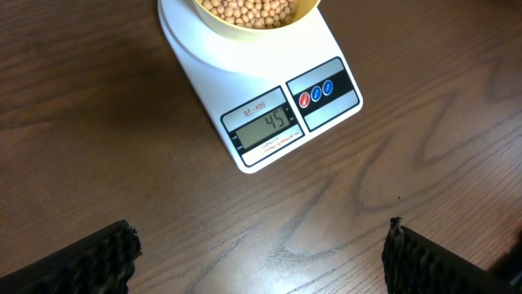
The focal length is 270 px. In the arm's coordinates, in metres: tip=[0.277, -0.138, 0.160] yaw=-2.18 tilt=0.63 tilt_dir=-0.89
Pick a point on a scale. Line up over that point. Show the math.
Scale: pixel (276, 88)
Spot straight below the gripper: (228, 205)
Error right in the image ≈ 0.039 m
Error up in the image ≈ 0.112 m
Image right, in the arm's axes = (cos(yaw), sin(yaw)) = (cos(-2.18), sin(-2.18)) = (-0.572, -0.820)
Image up, in the arm's axes = (-sin(yaw), cos(yaw)) = (0.820, -0.572)
Move = error right × image right + error up × image up = 0.039 × (-0.572, -0.820) + 0.112 × (0.820, -0.572) = (0.070, -0.096) m
New position = tip + move = (0.277, -0.138) + (0.070, -0.096) = (0.347, -0.234) m
Distance to move = √(0.070² + (-0.096)²) = 0.119 m
Lined up before moving (within 0.02 m)? 0.119 ≥ 0.02, so no
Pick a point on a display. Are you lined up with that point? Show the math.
Display: pixel (272, 122)
Spot straight below the gripper: (228, 205)
Error right in the image ≈ 0.038 m
Error up in the image ≈ 0.080 m
Image right, in the arm's axes = (cos(yaw), sin(yaw)) = (cos(-2.18), sin(-2.18)) = (-0.572, -0.820)
Image up, in the arm's axes = (-sin(yaw), cos(yaw)) = (0.820, -0.572)
Move = error right × image right + error up × image up = 0.038 × (-0.572, -0.820) + 0.080 × (0.820, -0.572) = (0.044, -0.077) m
New position = tip + move = (0.277, -0.138) + (0.044, -0.077) = (0.321, -0.215) m
Distance to move = √(0.044² + (-0.077)²) = 0.089 m
Lined up (within 0.02 m)? 0.089 ≥ 0.02, so no
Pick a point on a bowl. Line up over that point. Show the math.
Bowl: pixel (238, 33)
Spot straight below the gripper: (228, 205)
Error right in the image ≈ -0.003 m
Error up in the image ≈ 0.131 m
Image right, in the arm's axes = (cos(yaw), sin(yaw)) = (cos(-2.18), sin(-2.18)) = (-0.572, -0.820)
Image up, in the arm's axes = (-sin(yaw), cos(yaw)) = (0.820, -0.572)
Move = error right × image right + error up × image up = -0.003 × (-0.572, -0.820) + 0.131 × (0.820, -0.572) = (0.109, -0.072) m
New position = tip + move = (0.277, -0.138) + (0.109, -0.072) = (0.386, -0.210) m
Distance to move = √(0.109² + (-0.072)²) = 0.131 m
Lined up before moving (within 0.02 m)? 0.131 ≥ 0.02, so no
